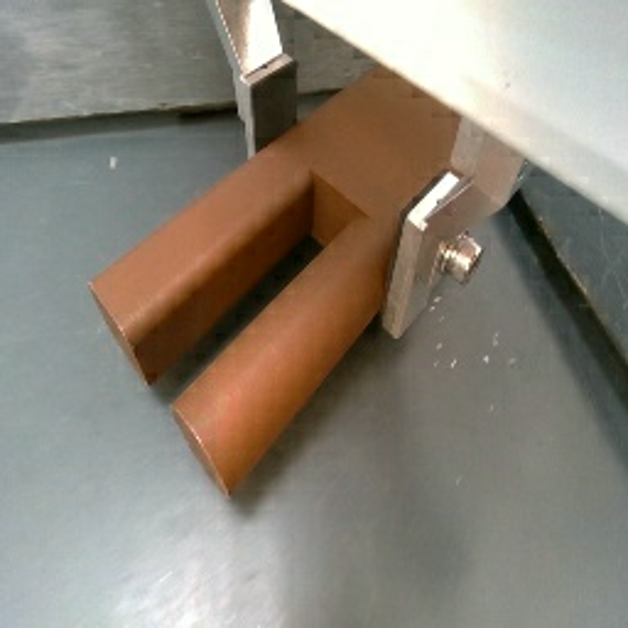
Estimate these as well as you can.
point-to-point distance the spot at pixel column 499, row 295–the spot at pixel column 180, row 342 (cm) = 12
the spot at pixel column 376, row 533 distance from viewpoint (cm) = 11
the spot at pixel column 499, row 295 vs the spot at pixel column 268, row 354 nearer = spot at pixel column 268, row 354
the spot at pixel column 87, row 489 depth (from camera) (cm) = 12
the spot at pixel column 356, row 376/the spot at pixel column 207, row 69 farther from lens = spot at pixel column 207, row 69
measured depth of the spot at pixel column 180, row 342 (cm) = 13
